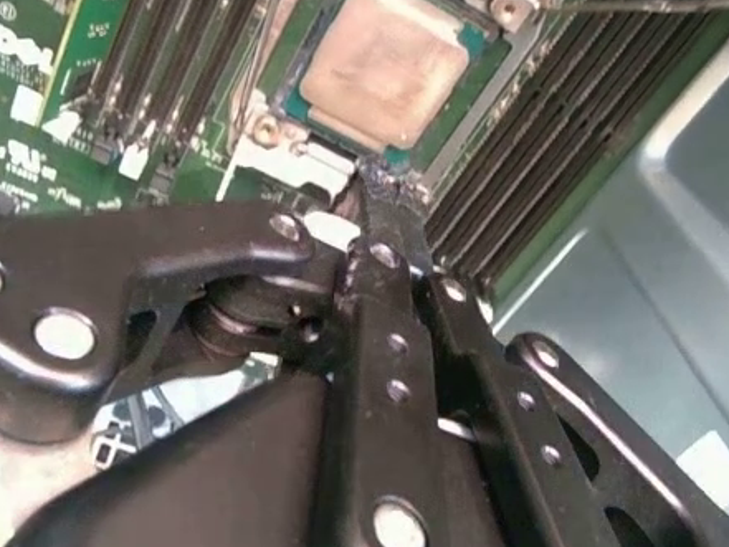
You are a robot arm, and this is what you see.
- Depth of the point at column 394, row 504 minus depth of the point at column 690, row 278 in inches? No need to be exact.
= -5
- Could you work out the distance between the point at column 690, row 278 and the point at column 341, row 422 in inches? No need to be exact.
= 6
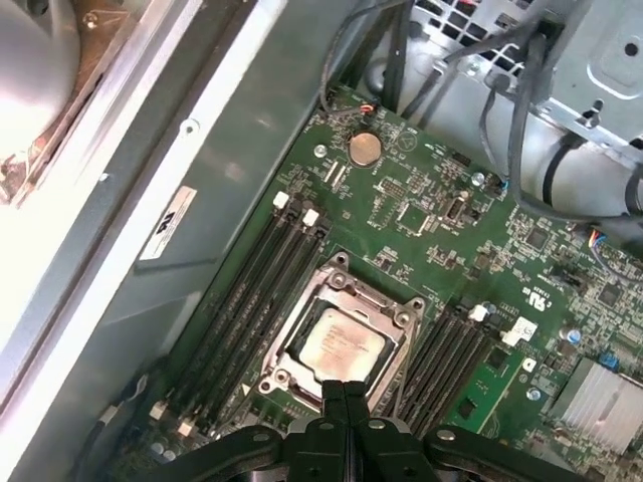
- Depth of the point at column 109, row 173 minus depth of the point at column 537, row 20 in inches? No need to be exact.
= -4
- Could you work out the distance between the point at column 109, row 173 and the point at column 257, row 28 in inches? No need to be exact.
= 2
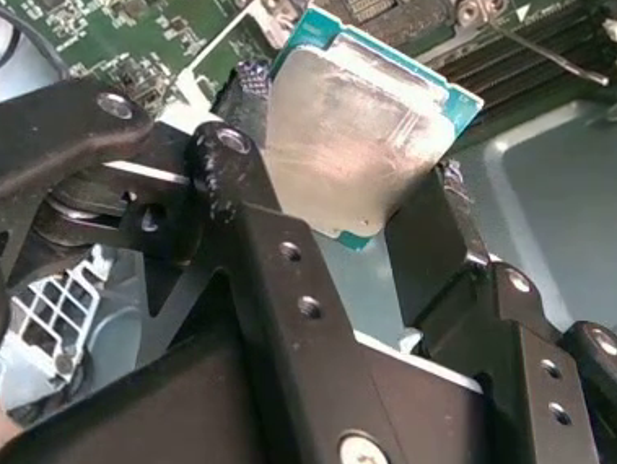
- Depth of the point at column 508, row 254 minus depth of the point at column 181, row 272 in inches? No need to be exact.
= 6
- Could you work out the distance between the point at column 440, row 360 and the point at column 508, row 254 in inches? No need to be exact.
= 6
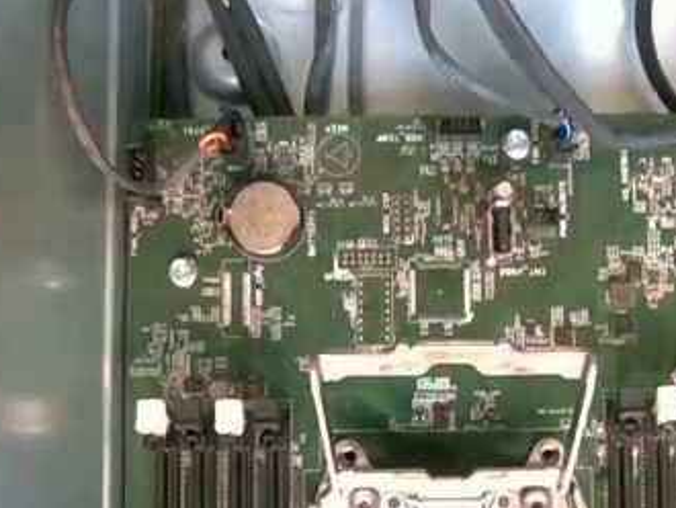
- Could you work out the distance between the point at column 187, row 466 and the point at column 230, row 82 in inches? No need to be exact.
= 5
